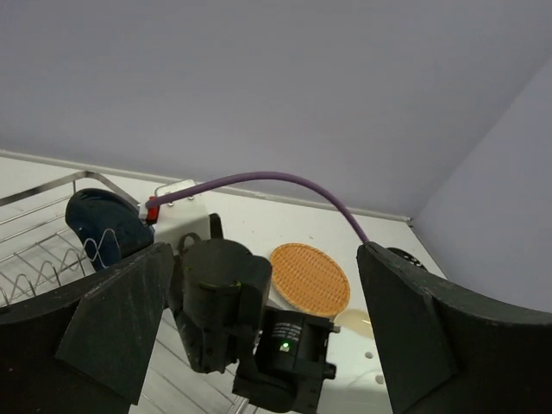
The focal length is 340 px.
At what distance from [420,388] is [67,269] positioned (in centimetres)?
53.5

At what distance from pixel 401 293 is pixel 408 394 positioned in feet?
0.096

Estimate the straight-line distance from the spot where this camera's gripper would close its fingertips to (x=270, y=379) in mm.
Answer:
175

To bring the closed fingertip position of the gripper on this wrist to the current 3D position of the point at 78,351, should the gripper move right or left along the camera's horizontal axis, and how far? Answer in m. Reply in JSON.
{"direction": "left", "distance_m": 0.042}

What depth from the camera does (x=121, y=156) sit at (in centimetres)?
70.9

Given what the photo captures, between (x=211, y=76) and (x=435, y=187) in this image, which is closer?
(x=211, y=76)

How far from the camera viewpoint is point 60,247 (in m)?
0.518

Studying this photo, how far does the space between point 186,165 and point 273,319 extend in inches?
21.00

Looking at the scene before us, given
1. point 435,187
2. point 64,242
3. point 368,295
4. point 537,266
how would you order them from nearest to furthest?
point 368,295
point 64,242
point 537,266
point 435,187

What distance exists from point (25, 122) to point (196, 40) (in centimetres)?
35.2

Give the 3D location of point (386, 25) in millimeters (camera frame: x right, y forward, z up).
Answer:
(212, 653, 364)

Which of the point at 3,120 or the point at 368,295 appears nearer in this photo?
the point at 368,295

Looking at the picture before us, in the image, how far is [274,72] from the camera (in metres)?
0.664

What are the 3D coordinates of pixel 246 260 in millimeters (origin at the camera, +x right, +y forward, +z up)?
(-26, 271, -39)

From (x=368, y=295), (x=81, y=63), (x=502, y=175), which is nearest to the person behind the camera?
(x=368, y=295)

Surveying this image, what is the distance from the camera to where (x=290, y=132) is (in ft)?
2.523

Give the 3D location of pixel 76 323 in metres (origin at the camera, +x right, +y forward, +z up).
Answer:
(-0.048, 0.079, -0.026)

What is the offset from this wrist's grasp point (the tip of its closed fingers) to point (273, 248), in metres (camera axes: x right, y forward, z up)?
(-0.004, 0.570, -0.062)

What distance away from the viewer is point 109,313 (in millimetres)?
94

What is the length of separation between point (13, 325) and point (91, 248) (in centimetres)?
48.3

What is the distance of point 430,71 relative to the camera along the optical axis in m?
0.748

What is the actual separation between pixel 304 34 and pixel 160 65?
269mm

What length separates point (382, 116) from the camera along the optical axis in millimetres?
802

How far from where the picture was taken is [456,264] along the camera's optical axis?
3.133 feet

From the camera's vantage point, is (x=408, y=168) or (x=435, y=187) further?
(x=435, y=187)

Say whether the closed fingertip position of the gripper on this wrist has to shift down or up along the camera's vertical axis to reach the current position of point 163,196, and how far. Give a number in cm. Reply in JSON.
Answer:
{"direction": "up", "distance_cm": 3.0}

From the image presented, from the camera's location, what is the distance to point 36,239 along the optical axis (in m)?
0.512
